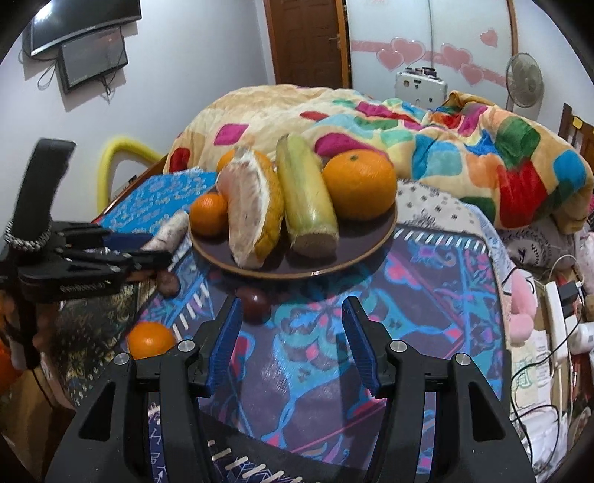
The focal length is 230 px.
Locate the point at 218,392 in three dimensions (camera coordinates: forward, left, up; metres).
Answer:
(0.109, 0.041, -0.085)

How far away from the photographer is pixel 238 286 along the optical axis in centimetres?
16.6

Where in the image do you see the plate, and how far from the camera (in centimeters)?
(371,245), 15.3 centimeters

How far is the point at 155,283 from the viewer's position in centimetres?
17.7

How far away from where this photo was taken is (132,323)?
147 millimetres

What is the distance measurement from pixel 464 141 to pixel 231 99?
2.473 ft

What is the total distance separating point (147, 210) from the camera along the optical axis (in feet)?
0.905

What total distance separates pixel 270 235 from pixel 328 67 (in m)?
2.599

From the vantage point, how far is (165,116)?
3.860 feet

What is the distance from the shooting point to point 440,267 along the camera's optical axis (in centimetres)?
15.3

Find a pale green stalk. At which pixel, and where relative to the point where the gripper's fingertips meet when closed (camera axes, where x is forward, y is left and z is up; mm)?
[306,197], offset (20, -10, 69)

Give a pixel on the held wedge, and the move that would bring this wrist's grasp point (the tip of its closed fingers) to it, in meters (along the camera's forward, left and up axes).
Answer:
[167,230], offset (0.062, 0.114, 0.051)

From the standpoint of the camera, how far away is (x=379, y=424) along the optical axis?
8.8cm

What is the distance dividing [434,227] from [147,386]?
0.772 feet

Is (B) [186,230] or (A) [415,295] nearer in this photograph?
(A) [415,295]

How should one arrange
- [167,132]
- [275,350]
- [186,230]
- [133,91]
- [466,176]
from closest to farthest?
[275,350] → [186,230] → [466,176] → [133,91] → [167,132]

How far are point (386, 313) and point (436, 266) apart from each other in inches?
2.41

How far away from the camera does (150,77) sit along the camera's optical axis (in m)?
0.936

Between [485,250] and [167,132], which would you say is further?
[167,132]

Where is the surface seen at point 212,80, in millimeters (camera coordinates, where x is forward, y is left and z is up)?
(1456, 641, 1366)
